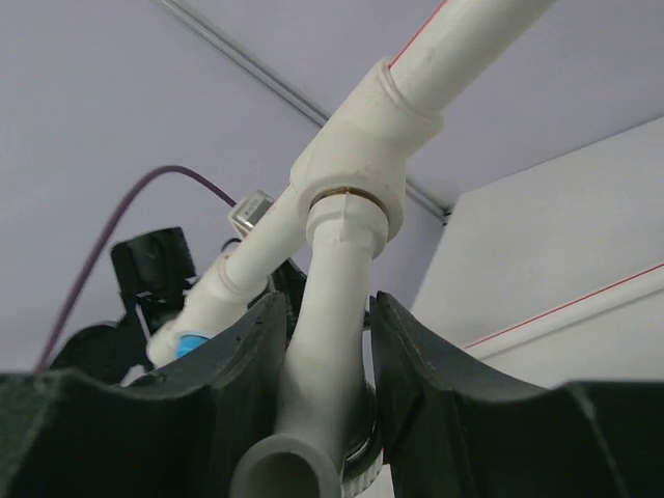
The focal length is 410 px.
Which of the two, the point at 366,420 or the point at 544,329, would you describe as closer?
the point at 366,420

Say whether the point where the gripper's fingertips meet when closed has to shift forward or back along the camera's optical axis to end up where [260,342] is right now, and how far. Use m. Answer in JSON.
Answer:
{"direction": "back", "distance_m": 0.055}

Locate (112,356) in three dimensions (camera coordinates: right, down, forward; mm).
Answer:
(-185, 85, 337)

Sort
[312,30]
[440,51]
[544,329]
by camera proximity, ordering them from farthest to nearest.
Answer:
[312,30] → [544,329] → [440,51]

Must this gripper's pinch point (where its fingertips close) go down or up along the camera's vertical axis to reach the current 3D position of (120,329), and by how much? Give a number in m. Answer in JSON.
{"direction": "down", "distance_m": 0.046}

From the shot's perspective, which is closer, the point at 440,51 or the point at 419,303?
the point at 440,51

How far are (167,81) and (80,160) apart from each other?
21.4 centimetres

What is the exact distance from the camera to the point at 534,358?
496 millimetres

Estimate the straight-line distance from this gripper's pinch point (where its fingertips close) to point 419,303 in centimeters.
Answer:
66.7

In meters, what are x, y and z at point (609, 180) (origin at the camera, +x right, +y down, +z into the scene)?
(0.381, -0.103, 0.552)

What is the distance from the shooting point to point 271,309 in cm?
12.0

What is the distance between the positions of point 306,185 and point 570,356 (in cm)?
44.6

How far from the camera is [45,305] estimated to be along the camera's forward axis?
617 mm

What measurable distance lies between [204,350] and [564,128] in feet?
2.312

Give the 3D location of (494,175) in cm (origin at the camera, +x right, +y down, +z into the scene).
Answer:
(31.9, -15.6, 79.8)

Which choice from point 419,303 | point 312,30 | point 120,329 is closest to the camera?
point 120,329

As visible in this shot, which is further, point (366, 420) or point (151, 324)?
point (151, 324)

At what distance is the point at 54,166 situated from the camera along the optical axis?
2.113 ft

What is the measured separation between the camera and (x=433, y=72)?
129mm

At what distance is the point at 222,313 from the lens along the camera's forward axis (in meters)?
0.250

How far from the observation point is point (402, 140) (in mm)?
144

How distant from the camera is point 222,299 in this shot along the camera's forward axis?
0.245m

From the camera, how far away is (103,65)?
2.281 feet

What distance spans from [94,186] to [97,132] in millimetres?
94

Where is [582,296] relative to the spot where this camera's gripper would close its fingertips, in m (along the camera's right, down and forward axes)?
(0.285, 0.030, 0.307)

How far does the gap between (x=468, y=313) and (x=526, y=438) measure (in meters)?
0.647

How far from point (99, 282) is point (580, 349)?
27.22 inches
